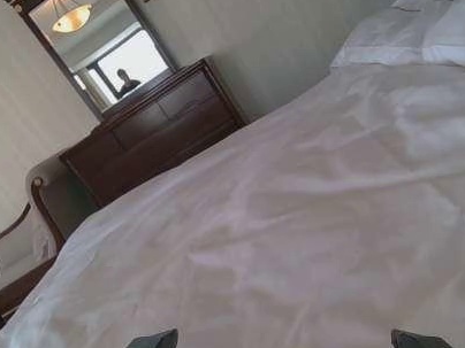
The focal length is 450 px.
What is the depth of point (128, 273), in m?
0.797
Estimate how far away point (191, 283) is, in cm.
60.9
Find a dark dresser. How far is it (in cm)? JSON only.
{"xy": [185, 114], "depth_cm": 290.7}
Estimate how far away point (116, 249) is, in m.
0.969
